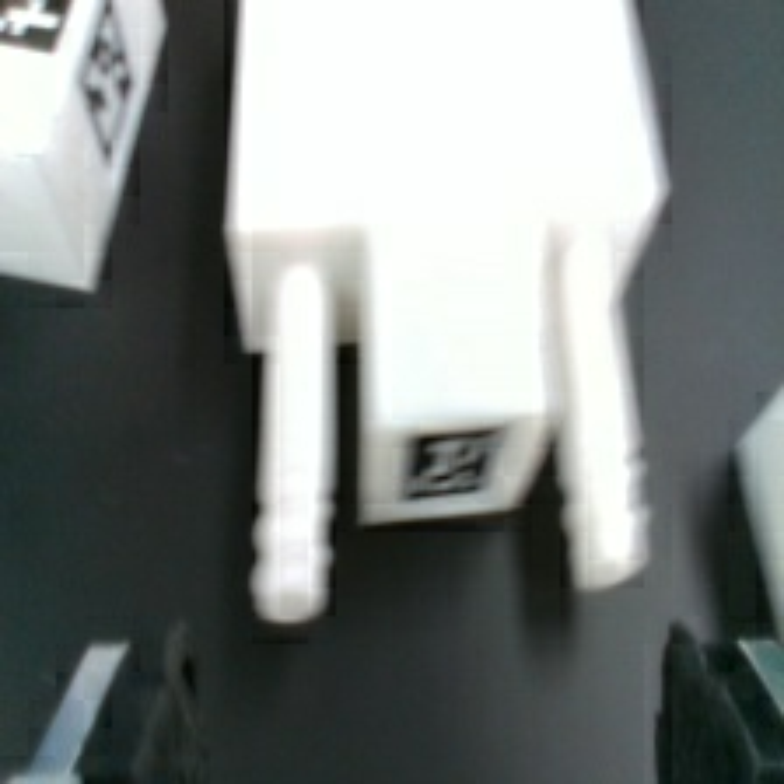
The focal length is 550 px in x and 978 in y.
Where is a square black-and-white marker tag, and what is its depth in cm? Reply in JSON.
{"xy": [449, 467], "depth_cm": 12.6}
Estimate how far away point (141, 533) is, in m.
0.14
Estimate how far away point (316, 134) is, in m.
0.13
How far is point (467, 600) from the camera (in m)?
0.14
